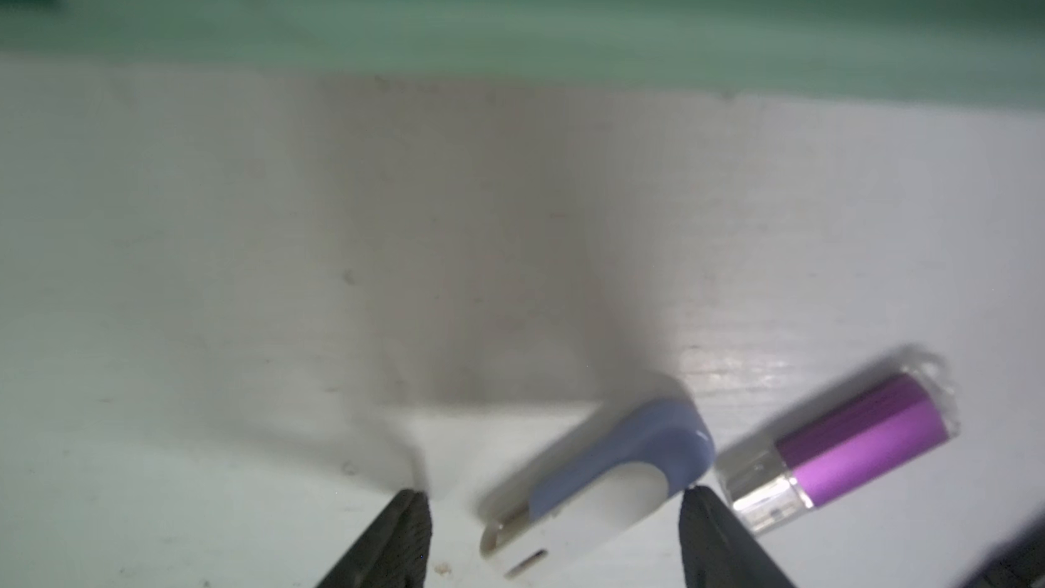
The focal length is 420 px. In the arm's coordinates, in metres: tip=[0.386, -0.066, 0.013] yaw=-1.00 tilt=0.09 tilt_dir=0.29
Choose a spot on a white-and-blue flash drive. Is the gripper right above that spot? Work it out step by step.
White-and-blue flash drive: at (601, 496)
Going straight down, the gripper lands at: (561, 507)
Offset right in the picture ≈ 0.009 m
Offset up in the picture ≈ 0.006 m
Picture right, in the arm's axes = (cos(yaw), sin(yaw)) = (cos(-1.00), sin(-1.00)) = (0.540, -0.841)
Picture up, in the arm's axes = (-sin(yaw), cos(yaw)) = (0.841, 0.540)
Move = offset right × picture right + offset up × picture up = 0.009 × (0.540, -0.841) + 0.006 × (0.841, 0.540) = (0.010, -0.004) m
Target = tip + move = (0.386, -0.066) + (0.010, -0.004) = (0.396, -0.070) m
Length of the move = √(0.010² + (-0.004)²) = 0.011 m
Lined up (within 0.02 m)? 0.011 < 0.02, so yes
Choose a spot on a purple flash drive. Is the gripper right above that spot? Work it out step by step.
Purple flash drive: at (866, 439)
Going straight down, the gripper lands at: (561, 507)
Offset right in the picture ≈ 0.064 m
Offset up in the picture ≈ 0.020 m
Picture right, in the arm's axes = (cos(yaw), sin(yaw)) = (cos(-1.00), sin(-1.00)) = (0.540, -0.841)
Picture up, in the arm's axes = (-sin(yaw), cos(yaw)) = (0.841, 0.540)
Move = offset right × picture right + offset up × picture up = 0.064 × (0.540, -0.841) + 0.020 × (0.841, 0.540) = (0.051, -0.043) m
Target = tip + move = (0.386, -0.066) + (0.051, -0.043) = (0.437, -0.109) m
Length of the move = √(0.051² + (-0.043)²) = 0.067 m
Lined up (within 0.02 m)? 0.067 ≥ 0.02, so no
